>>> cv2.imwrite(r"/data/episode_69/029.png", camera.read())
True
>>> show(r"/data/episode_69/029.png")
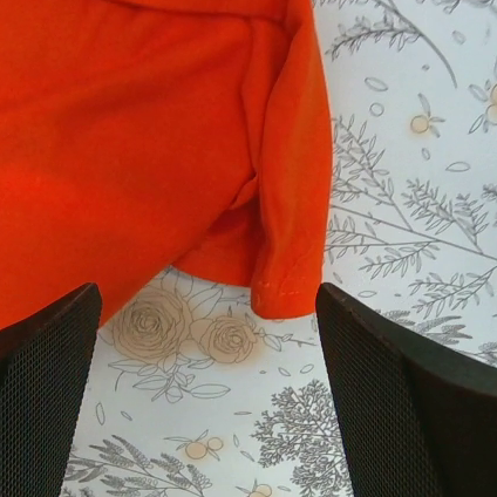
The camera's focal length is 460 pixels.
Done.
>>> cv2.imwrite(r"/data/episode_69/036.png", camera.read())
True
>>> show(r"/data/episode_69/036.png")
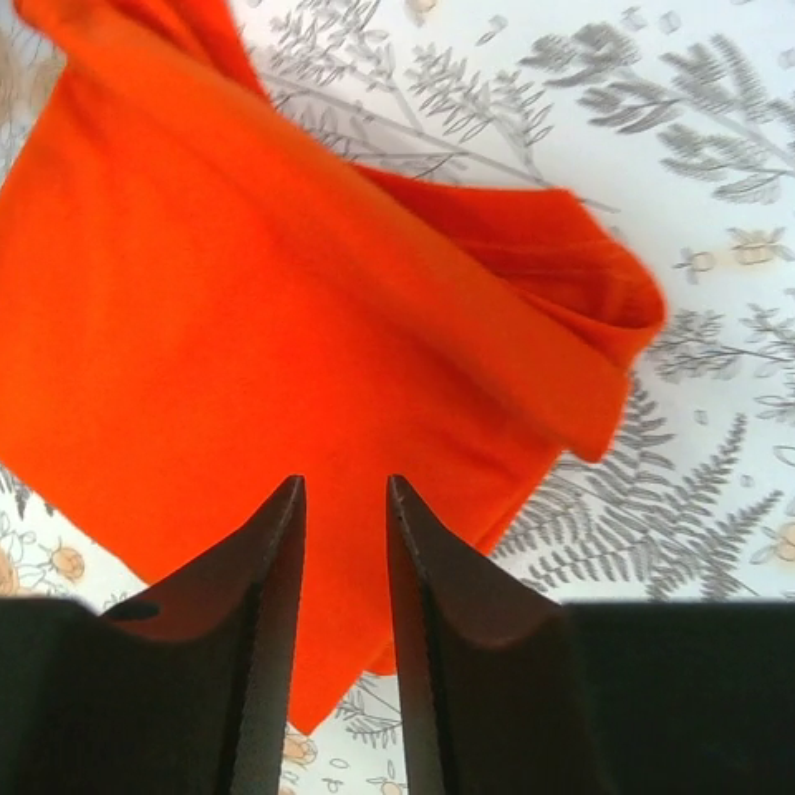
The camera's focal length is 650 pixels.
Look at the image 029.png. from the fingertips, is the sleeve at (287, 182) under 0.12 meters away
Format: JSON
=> {"value": true}
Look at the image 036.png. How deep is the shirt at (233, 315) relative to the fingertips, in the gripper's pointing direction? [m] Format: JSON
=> {"value_m": 0.085}
